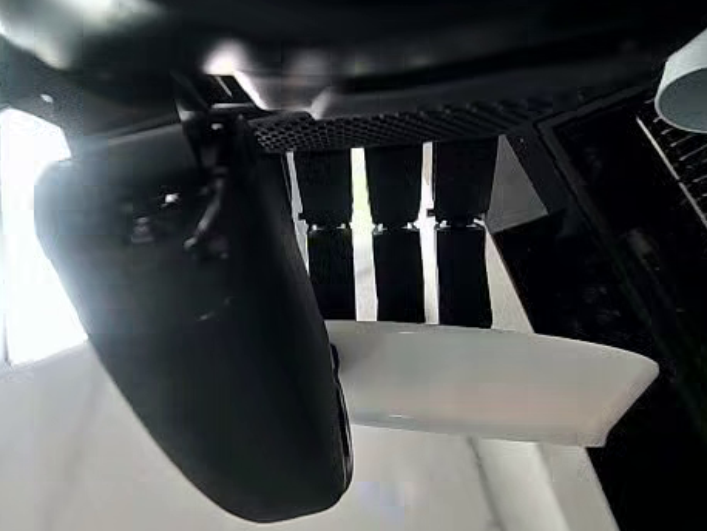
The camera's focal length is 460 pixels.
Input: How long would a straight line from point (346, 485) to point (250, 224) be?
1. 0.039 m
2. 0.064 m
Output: 2.
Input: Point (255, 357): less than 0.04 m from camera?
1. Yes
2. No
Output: 2.
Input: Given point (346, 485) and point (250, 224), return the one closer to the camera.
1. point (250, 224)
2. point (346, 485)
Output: 1.
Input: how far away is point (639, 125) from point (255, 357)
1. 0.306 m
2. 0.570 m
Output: 2.
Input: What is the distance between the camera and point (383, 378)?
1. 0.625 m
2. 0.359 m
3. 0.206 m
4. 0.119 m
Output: 4.
